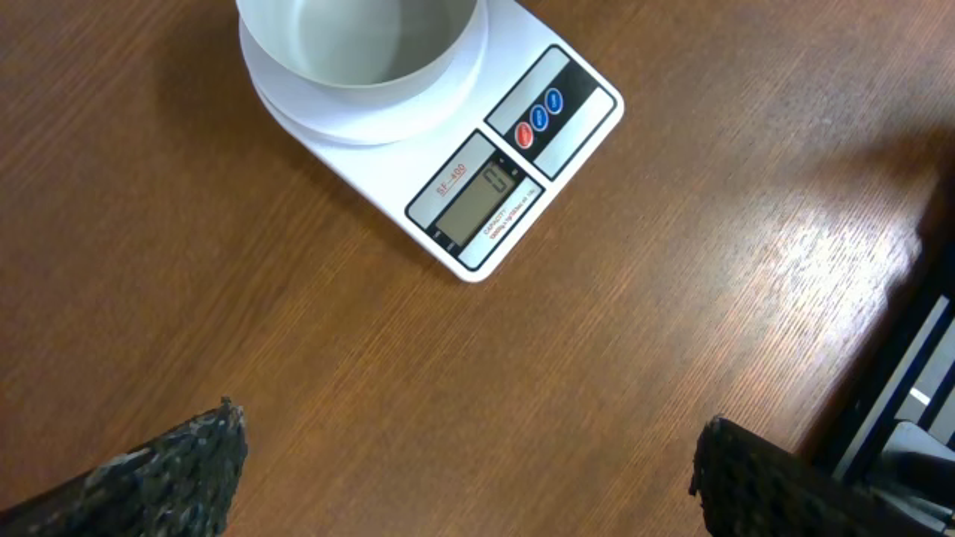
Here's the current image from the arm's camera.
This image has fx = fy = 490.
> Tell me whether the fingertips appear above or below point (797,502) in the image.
Above.
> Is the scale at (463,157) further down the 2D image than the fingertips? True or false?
False.
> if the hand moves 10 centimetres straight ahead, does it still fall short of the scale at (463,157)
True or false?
True.
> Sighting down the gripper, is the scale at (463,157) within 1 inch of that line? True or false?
True.
